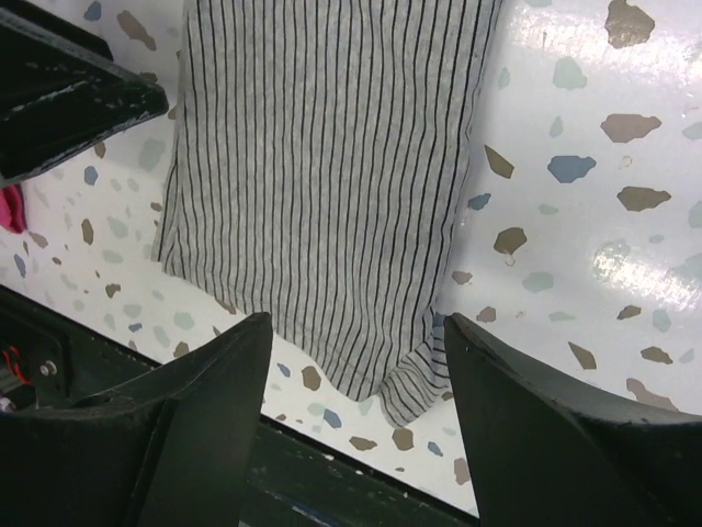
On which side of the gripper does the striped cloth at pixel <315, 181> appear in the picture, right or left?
Left
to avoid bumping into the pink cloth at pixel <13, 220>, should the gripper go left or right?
Right
